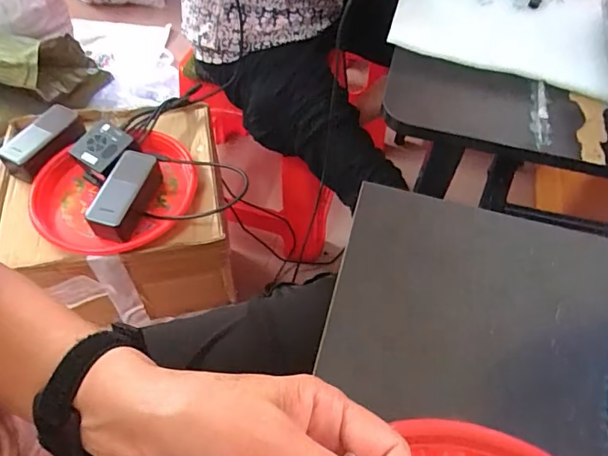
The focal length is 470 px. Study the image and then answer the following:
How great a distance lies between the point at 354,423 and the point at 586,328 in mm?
218

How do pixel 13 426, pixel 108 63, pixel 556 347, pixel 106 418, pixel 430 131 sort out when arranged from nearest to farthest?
pixel 106 418 < pixel 13 426 < pixel 556 347 < pixel 430 131 < pixel 108 63

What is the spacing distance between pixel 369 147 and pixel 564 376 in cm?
53.8

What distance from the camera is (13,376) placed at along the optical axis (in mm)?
259

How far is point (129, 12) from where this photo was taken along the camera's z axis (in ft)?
5.476

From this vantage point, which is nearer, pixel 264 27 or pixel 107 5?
pixel 264 27

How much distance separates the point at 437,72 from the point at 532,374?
0.307 metres

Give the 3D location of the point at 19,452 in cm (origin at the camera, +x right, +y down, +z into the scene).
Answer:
(-17.8, 14.0, 29.6)

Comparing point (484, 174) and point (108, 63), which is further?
point (108, 63)

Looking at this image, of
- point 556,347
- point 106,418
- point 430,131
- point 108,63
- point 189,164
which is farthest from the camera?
point 108,63

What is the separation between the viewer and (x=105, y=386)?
21.1 cm

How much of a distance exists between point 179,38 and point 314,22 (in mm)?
1114

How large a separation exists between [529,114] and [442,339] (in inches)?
10.10

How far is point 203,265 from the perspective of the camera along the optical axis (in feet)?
2.437

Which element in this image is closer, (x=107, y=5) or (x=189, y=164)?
(x=189, y=164)

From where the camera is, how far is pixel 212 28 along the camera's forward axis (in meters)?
0.742

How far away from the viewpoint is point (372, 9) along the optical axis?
2.341 feet

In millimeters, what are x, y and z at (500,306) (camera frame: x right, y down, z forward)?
(143, 57, 348)

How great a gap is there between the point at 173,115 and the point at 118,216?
24.8 cm

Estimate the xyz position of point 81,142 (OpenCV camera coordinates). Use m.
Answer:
(-0.339, -0.130, 0.718)

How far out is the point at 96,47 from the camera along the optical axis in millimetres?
1512

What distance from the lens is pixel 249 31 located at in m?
0.749

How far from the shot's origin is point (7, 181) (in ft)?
2.411
